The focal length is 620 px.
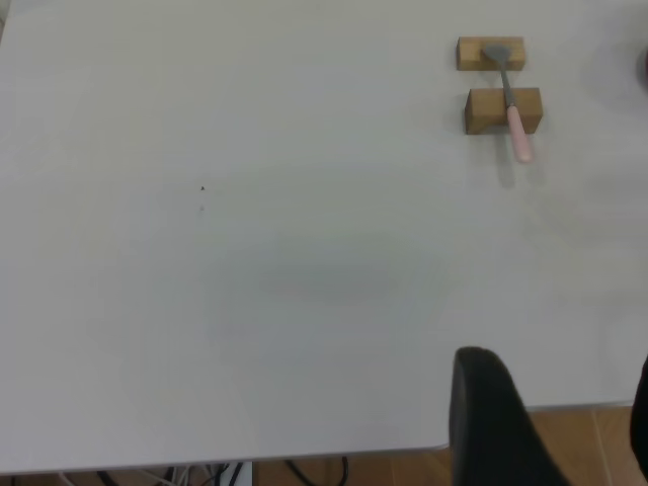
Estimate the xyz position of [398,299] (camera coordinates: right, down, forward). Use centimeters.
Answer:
(5.5, 4.0, 50.3)

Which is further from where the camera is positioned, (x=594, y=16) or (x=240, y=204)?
(x=594, y=16)

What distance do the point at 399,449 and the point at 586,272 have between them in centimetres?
20.9

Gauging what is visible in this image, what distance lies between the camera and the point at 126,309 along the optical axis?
0.508 metres

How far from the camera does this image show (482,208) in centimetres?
53.6

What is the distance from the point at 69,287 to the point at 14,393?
92 millimetres

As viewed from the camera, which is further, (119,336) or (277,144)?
(277,144)

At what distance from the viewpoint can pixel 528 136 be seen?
0.567 meters

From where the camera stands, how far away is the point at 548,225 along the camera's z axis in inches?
20.73

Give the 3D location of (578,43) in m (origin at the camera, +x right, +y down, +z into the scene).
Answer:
(0.242, -0.203, 0.612)

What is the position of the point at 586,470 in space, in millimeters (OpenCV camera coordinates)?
(553, 477, 1355)

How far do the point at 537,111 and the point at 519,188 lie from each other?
0.223 ft

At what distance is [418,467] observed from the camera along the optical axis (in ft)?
4.380

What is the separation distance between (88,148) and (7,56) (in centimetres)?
15.5

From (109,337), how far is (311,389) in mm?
167

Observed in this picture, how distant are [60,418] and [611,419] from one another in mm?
1267

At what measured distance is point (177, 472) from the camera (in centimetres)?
138.7

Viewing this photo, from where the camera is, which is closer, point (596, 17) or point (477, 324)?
point (477, 324)

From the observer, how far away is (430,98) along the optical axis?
1.934ft

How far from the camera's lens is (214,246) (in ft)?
1.739

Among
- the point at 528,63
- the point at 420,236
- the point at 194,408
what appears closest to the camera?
the point at 194,408

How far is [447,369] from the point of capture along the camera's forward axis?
0.477 metres

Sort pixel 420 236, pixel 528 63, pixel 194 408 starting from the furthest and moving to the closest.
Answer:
pixel 528 63, pixel 420 236, pixel 194 408
